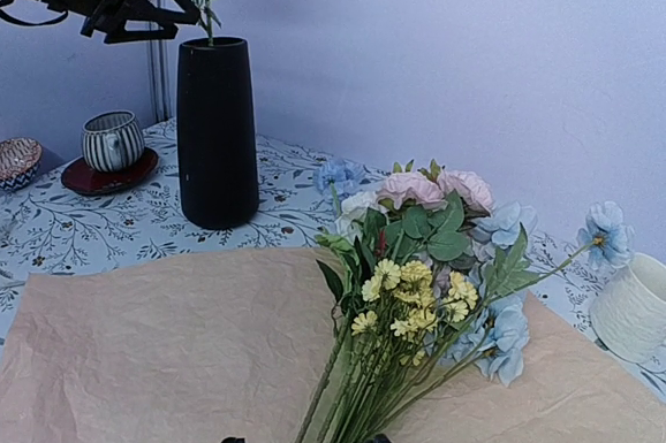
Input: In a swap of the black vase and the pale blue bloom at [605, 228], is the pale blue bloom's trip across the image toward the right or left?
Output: left
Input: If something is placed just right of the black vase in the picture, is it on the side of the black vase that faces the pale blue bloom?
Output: yes
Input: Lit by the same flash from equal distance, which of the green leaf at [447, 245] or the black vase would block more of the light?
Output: the black vase
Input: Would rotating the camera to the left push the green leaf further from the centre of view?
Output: yes
